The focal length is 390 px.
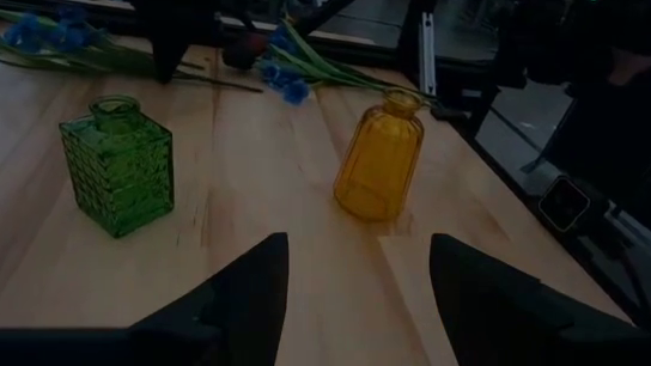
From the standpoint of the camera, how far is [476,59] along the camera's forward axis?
79.4cm

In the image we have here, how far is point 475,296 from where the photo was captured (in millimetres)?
80

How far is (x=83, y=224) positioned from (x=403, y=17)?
2.021ft

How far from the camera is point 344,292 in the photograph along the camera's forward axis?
0.280 m

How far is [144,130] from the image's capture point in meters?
0.262

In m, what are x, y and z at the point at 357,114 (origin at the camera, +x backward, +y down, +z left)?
(-0.531, -0.094, -0.043)

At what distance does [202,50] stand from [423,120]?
35.4 cm

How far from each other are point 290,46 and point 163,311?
56.5 cm

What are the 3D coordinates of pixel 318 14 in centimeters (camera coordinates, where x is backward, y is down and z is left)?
(-65.2, -28.3, 1.1)

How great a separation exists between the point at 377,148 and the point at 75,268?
0.231 m

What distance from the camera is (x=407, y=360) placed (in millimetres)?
245

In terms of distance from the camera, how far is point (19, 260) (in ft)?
0.808

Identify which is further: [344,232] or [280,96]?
[280,96]

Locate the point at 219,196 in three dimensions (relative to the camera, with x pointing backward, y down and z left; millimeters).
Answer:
(-335, 12, 91)

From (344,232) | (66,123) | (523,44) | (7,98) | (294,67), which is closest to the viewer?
(66,123)

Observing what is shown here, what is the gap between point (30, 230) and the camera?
0.267 meters

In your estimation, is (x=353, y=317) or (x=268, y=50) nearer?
(x=353, y=317)

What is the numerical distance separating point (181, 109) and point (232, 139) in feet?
0.265

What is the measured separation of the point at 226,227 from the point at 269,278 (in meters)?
0.236

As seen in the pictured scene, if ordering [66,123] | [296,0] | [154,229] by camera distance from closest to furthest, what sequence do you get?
[66,123], [154,229], [296,0]

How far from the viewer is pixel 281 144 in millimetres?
427

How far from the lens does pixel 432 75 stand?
2.197 feet

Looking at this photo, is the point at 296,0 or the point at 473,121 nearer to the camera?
the point at 473,121
